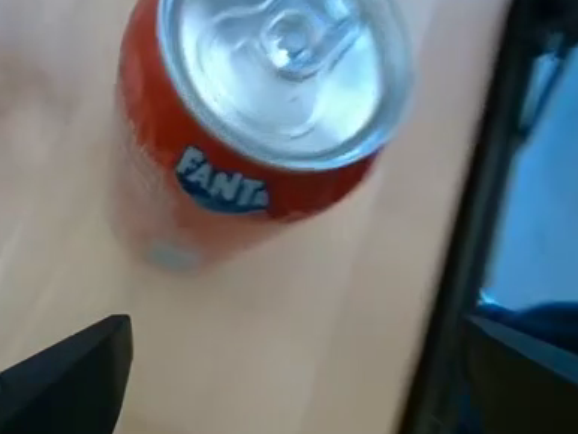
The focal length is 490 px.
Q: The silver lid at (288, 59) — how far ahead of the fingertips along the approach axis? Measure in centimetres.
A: The silver lid at (288, 59) is 2.7 cm ahead.
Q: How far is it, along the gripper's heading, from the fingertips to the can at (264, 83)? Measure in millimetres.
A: 22 mm along the approach axis.
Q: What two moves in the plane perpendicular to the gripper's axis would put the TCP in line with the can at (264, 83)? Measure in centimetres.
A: It's 0.6 cm left and 5.3 cm up in the gripper's frame.
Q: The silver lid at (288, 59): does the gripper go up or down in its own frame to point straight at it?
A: Move the gripper up.
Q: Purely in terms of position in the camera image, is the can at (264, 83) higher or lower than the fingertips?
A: In the camera image, the can at (264, 83) appears higher than the fingertips.
